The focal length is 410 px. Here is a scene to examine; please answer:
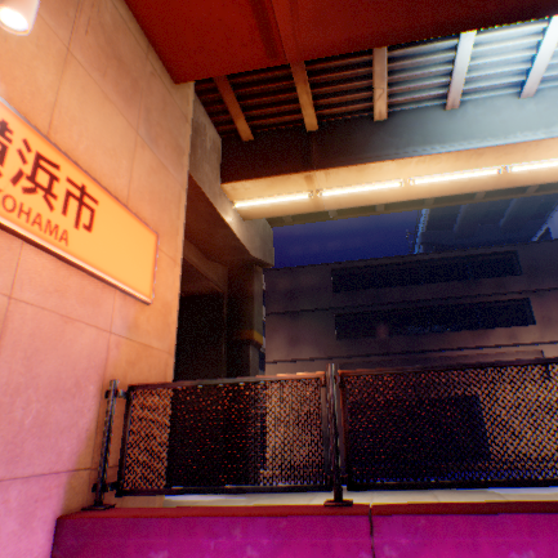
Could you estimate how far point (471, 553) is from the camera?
3.27 m

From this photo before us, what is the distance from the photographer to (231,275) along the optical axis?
15144 millimetres

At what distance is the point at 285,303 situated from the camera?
86.3 ft

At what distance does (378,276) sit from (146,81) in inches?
865

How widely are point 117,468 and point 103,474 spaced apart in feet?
1.76

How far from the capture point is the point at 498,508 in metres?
3.38

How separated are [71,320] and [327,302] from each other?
21.8 m

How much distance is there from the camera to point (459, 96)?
950cm

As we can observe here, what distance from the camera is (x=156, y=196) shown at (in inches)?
259

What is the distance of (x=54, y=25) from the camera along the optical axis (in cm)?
464

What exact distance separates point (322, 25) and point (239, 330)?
10048 millimetres

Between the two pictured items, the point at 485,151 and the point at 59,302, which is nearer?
the point at 59,302

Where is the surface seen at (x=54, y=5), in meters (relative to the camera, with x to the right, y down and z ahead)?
(-2.51, -3.09, 4.66)

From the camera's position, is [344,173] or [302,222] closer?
[344,173]

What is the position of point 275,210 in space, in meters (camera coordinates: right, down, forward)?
(-0.08, -2.06, 12.15)

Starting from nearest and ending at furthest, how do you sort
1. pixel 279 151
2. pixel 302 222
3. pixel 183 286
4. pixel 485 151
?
pixel 485 151 < pixel 279 151 < pixel 183 286 < pixel 302 222

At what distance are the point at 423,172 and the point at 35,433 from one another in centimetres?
969

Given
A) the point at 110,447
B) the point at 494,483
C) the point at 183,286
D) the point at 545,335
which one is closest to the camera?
the point at 494,483

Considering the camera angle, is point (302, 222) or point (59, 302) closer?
point (59, 302)

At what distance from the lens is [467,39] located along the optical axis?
8044mm

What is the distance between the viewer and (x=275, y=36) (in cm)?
669

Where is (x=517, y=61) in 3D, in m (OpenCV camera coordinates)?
(5.50, -5.03, 8.99)

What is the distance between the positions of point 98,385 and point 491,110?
33.6ft
